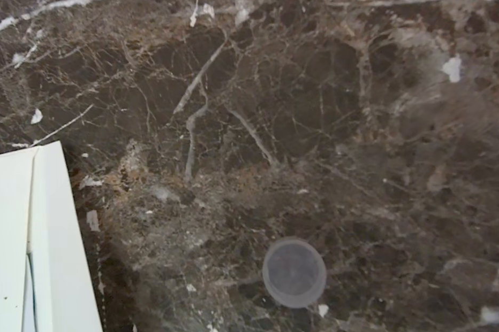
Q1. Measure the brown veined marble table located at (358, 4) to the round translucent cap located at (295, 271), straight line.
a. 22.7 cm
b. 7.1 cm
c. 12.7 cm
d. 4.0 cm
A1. c.

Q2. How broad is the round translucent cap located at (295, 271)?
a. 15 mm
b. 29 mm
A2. b.

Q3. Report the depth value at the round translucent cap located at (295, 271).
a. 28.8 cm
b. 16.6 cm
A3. b.

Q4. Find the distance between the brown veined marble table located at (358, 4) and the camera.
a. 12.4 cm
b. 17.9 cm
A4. b.

